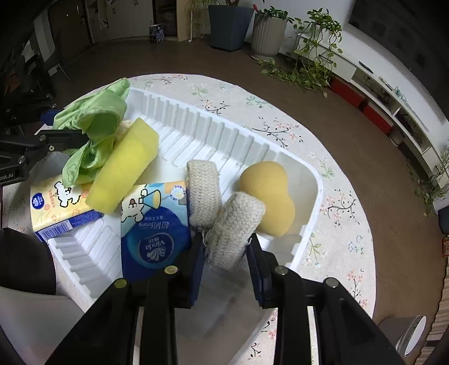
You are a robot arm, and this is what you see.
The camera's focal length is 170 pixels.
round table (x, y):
[331, 180]
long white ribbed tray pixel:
[196, 126]
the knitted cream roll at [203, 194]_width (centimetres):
2.4
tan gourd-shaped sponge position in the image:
[269, 196]
